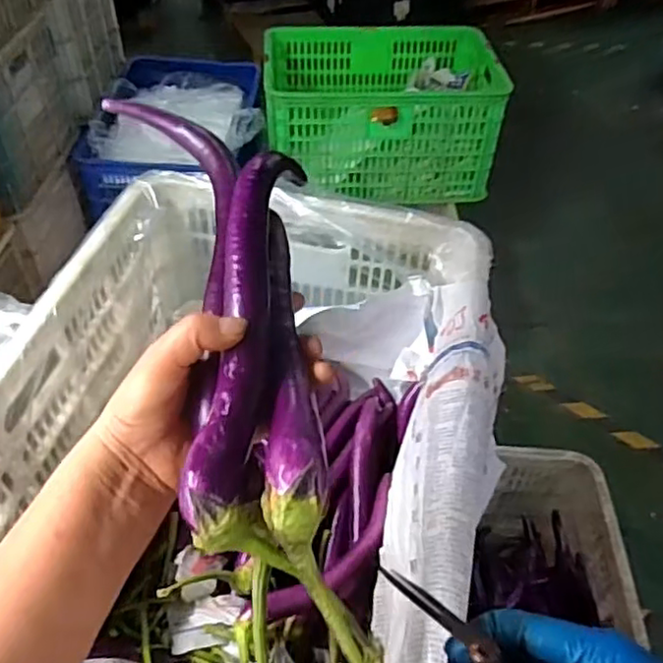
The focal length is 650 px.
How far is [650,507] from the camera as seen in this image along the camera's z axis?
1488 mm

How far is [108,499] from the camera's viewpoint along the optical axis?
12.83 inches

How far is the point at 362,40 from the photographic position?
6.072ft

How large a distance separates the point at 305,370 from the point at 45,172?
1.44m

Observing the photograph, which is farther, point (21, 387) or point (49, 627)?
point (21, 387)

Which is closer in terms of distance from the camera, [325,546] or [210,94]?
[325,546]

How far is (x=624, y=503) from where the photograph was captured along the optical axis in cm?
152.7

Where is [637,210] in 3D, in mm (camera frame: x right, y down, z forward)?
(964, -382, 2032)

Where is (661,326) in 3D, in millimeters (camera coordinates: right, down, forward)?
(1030, -17, 2016)

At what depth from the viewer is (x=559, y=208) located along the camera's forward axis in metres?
2.20

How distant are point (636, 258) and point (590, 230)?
0.17m

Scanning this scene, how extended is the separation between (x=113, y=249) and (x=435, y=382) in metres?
0.38

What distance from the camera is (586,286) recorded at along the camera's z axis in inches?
85.19

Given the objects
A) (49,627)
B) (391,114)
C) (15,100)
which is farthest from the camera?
(391,114)

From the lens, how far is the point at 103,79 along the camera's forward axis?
1828 mm

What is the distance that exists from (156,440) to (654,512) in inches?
57.27

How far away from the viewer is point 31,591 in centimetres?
29.3

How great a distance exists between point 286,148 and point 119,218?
3.133 feet

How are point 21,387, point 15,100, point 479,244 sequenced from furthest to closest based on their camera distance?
point 15,100 → point 479,244 → point 21,387

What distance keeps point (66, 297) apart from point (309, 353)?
376 millimetres

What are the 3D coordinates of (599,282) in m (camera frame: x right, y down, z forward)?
(0.888, -0.161, 2.141)

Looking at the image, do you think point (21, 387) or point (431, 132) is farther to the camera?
point (431, 132)

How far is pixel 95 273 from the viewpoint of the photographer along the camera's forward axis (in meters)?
0.68
